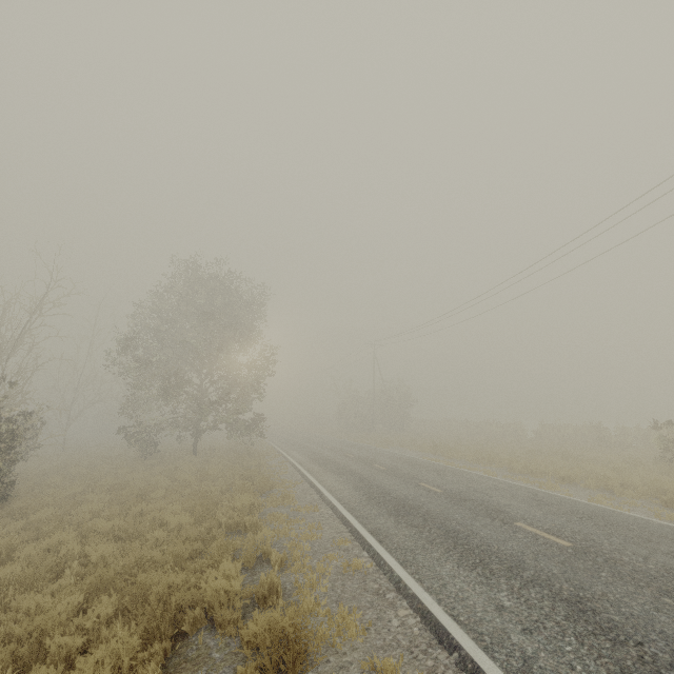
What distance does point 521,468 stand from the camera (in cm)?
1630

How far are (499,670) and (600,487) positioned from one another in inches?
479

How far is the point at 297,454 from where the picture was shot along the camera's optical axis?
77.7ft

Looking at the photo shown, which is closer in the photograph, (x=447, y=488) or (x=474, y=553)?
(x=474, y=553)

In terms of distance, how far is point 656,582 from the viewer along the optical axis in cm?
542

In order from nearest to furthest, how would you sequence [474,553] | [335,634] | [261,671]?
[261,671], [335,634], [474,553]

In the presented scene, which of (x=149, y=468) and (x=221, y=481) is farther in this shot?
(x=149, y=468)

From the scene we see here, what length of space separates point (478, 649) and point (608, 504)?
29.6ft

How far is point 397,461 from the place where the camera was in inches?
732

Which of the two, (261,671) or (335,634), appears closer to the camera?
(261,671)

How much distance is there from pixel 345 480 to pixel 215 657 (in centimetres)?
1012

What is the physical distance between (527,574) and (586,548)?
193 centimetres

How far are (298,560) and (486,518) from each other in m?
4.99

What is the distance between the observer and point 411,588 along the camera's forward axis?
228 inches

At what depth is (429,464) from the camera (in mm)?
17547

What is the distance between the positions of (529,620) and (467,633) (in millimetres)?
928

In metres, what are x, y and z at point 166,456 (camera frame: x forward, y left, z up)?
(23.55, 11.88, -8.35)

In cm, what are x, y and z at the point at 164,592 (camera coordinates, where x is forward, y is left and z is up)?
(604, 309, -458)

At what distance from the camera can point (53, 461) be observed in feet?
77.2

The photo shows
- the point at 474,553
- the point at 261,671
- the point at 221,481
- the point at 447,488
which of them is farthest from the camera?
the point at 221,481

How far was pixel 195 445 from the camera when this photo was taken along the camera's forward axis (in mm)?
23984

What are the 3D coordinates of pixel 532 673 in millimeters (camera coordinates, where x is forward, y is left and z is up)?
(3828, -2219, -3822)
